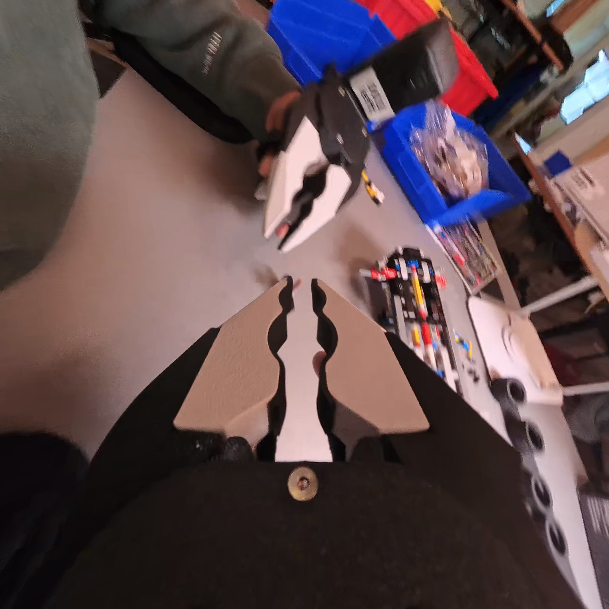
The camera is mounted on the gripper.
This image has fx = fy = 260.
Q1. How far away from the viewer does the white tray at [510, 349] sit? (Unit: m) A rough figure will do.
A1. About 0.43 metres

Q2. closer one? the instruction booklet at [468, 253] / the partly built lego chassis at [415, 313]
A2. The partly built lego chassis

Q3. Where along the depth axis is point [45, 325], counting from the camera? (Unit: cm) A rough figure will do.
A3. About 16 centimetres

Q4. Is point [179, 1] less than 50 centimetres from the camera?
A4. Yes

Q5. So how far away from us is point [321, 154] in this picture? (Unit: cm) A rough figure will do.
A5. About 22 centimetres

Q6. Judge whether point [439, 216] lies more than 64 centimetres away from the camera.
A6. No

